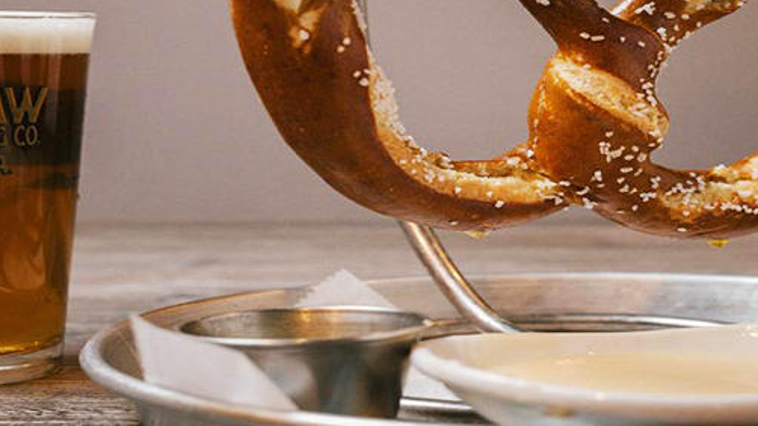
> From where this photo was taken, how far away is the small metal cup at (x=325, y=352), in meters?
0.468
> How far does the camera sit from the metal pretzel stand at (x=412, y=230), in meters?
0.596
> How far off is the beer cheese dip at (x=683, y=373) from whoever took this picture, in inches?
19.1
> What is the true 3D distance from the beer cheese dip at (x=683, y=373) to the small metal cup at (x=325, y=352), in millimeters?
94
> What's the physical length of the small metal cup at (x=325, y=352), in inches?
2.3
